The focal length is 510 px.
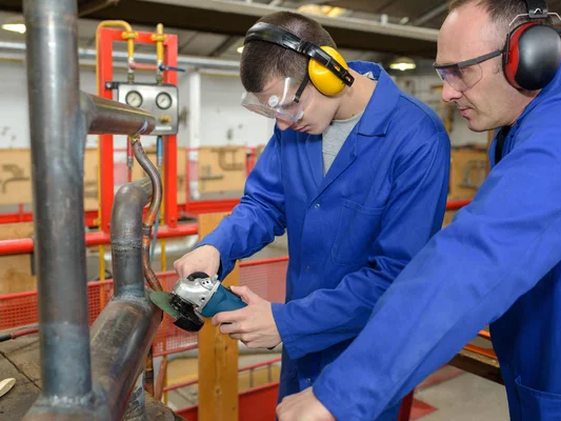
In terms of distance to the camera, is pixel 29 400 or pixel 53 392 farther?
pixel 29 400

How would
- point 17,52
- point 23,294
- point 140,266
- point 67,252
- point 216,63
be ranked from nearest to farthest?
point 67,252, point 140,266, point 23,294, point 17,52, point 216,63

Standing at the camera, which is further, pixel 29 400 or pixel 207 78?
pixel 207 78

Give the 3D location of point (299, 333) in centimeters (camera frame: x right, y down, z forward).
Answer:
(5, 35, 143)

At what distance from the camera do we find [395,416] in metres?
1.67

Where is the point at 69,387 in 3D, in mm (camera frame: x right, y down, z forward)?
(-313, 263, 754)

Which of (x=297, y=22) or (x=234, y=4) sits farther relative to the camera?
(x=234, y=4)

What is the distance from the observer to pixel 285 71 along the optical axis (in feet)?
4.73

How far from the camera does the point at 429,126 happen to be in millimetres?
1498

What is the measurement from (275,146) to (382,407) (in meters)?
1.23

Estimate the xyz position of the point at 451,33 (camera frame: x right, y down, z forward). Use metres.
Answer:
(0.39, -0.40, 1.16)

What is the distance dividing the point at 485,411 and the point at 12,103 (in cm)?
887

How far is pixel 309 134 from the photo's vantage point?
5.51 feet

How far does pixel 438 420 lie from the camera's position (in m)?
3.72

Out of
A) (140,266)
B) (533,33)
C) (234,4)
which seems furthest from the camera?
(234,4)

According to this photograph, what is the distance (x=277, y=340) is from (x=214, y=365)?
1413 mm

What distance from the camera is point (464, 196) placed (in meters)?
8.30

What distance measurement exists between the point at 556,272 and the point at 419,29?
19.1ft

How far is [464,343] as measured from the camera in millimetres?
812

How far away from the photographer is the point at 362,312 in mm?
1437

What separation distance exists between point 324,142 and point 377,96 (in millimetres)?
245

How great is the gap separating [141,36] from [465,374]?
148 inches

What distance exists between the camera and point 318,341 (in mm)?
1473
